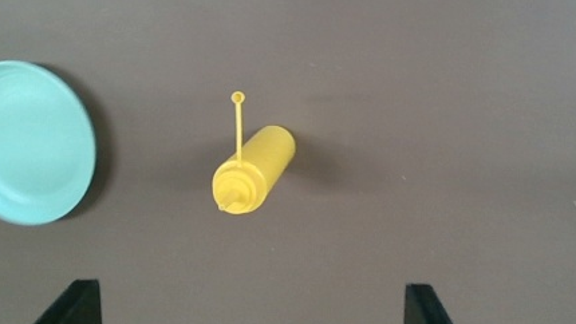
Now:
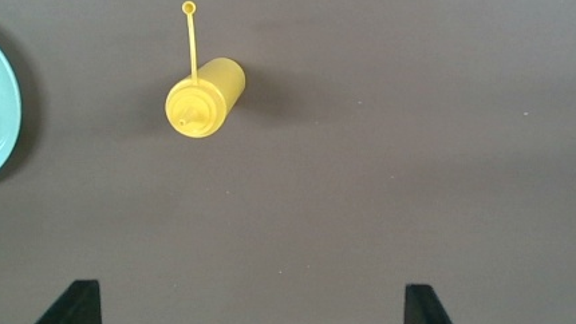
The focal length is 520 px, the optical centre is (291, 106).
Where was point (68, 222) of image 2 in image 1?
[129, 260]
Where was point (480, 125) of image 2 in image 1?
[527, 210]
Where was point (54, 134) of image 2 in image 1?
[122, 181]
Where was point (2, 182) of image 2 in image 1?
[75, 218]
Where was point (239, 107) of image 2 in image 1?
[287, 173]
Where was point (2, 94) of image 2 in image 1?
[80, 142]
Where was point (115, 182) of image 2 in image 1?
[172, 229]
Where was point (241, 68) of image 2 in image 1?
[292, 137]
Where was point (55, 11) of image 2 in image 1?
[130, 72]
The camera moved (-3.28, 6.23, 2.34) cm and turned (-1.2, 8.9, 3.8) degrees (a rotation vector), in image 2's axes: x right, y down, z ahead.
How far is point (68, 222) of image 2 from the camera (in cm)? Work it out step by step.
In image 1: (129, 260)
Lens distortion: small
Corrected for the turn = (129, 260) rotated by (1.2, -8.9, -3.8) degrees = (48, 271)
Disparity in y = 271 − 222 = 49 px
Pixels from centre = 271 − 106 = 165 px
Depth = (focal length × move down − pixels from centre × move ahead) ÷ disparity = (520 × 6.23 − 165 × 2.34) ÷ 49 = (3239.6 − 386.1) ÷ 49 = 2853.5 ÷ 49 = 58.2 cm
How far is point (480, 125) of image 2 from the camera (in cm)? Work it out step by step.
In image 1: (527, 210)
Lens distortion: small
Corrected for the turn = (527, 210) rotated by (1.2, -8.9, -3.8) degrees = (440, 181)
Disparity in y = 181 − 125 = 56 px
Pixels from centre = 181 − 106 = 75 px
Depth = (focal length × move down − pixels from centre × move ahead) ÷ disparity = (520 × 6.23 − 75 × 2.34) ÷ 56 = (3239.6 − 175.5) ÷ 56 = 3064.1 ÷ 56 = 54.7 cm
